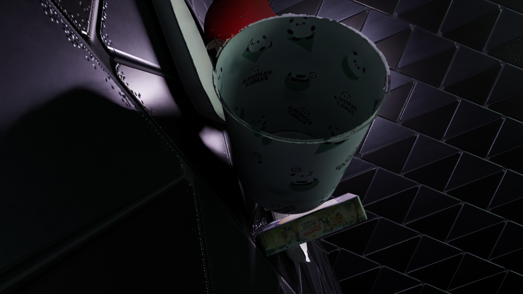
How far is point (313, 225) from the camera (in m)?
0.679
